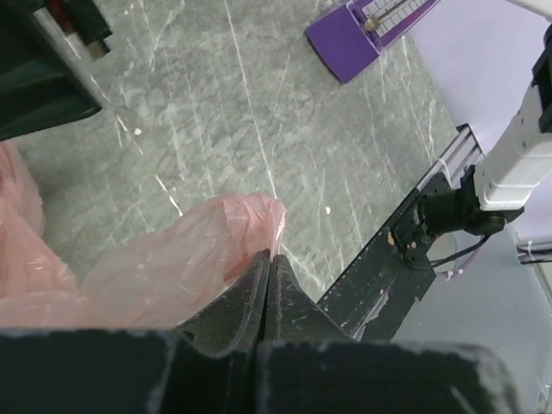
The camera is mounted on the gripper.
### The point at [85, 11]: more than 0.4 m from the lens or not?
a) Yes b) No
b

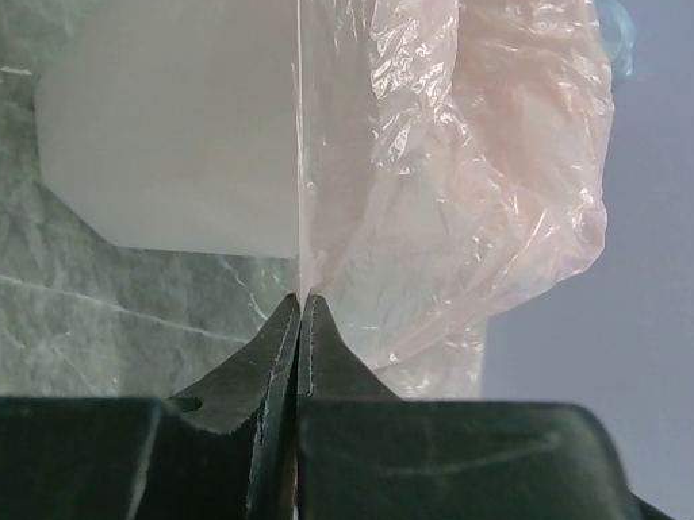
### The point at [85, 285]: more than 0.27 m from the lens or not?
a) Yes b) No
a

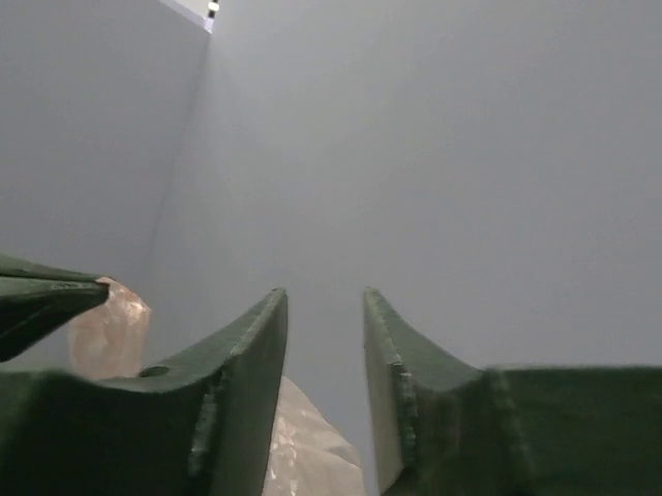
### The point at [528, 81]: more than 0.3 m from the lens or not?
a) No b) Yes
b

